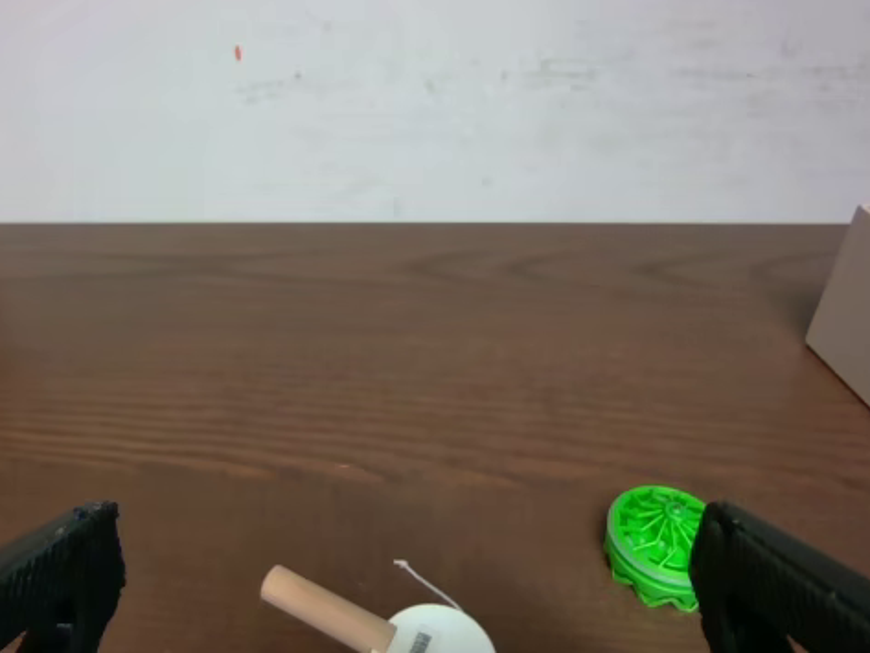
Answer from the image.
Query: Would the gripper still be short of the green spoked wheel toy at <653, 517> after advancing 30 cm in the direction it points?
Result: No
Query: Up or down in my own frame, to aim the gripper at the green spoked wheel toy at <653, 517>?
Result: Shift down.
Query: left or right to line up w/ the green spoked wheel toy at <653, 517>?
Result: Right, judging by the image.
